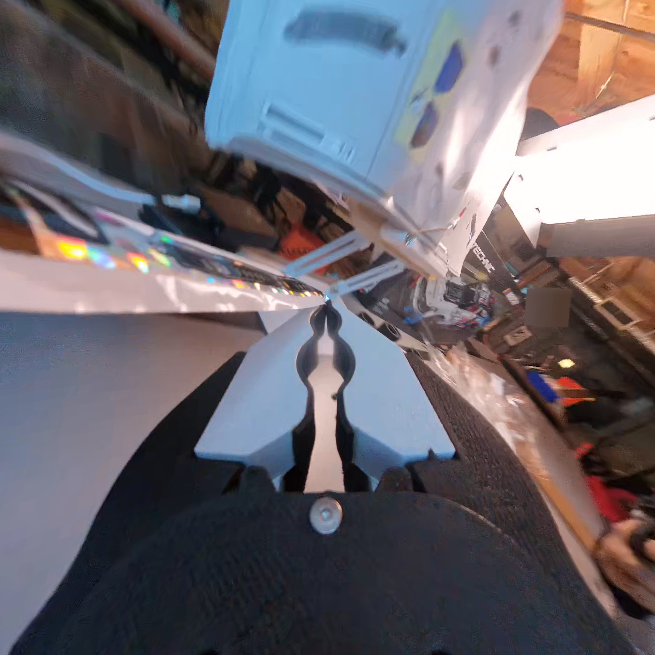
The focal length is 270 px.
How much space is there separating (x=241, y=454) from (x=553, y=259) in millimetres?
4682

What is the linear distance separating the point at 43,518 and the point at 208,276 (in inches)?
5.05

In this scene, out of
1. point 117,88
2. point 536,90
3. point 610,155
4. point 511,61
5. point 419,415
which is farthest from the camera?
point 536,90

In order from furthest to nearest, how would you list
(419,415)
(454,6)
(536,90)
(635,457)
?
1. (635,457)
2. (536,90)
3. (454,6)
4. (419,415)

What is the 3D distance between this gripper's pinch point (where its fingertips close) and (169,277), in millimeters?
101

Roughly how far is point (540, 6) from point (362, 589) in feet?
1.113

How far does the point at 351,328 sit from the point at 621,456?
6.678 meters

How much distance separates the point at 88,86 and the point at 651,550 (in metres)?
3.207

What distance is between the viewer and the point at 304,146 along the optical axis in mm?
154

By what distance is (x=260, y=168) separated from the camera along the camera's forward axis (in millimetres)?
1769

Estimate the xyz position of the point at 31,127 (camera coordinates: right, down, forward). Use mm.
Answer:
(-1356, -917, 1259)

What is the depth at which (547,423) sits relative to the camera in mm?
1401

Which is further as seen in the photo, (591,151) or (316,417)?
(591,151)

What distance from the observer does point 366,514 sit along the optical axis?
5.0cm

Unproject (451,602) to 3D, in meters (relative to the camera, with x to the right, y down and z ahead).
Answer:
(0.018, 0.041, 0.041)

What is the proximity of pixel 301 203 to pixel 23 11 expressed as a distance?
7.592ft

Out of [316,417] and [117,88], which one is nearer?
[316,417]

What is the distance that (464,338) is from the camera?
79.7 centimetres

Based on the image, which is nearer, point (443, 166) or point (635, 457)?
point (443, 166)

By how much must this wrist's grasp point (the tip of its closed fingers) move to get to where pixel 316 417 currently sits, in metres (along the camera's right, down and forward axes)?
(-0.011, 0.100, 0.110)

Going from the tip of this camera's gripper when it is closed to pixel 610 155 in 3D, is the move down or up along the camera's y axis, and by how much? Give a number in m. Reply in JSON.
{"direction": "up", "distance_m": 0.265}

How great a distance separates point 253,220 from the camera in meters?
0.345

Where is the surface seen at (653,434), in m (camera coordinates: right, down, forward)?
(5.169, 1.689, 4.353)

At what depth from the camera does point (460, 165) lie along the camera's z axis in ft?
0.754

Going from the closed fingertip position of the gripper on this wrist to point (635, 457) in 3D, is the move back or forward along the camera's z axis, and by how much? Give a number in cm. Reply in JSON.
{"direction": "forward", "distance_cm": 418.4}

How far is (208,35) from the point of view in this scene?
262.7cm

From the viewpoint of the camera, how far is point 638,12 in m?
2.409
